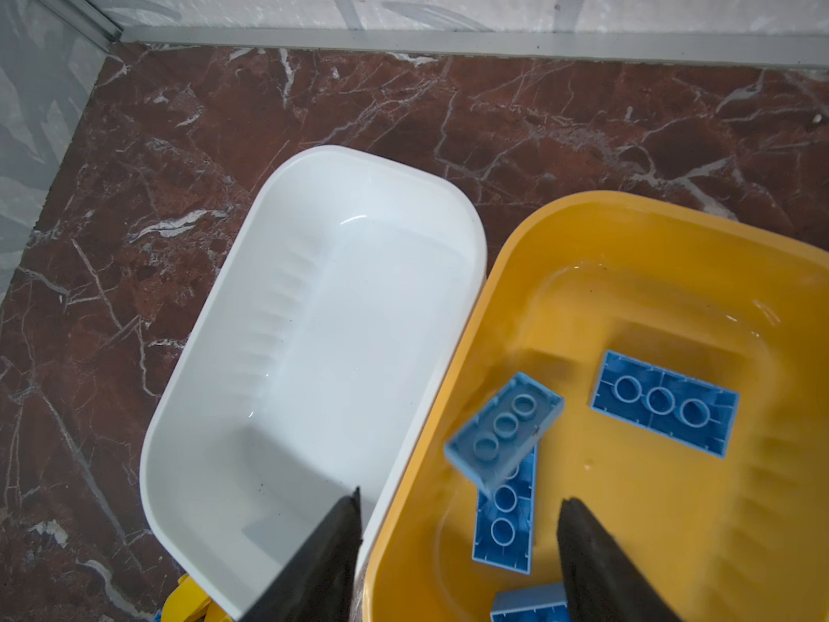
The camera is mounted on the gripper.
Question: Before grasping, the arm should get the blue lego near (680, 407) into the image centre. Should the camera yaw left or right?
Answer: right

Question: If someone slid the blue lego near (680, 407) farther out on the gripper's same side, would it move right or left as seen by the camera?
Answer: right

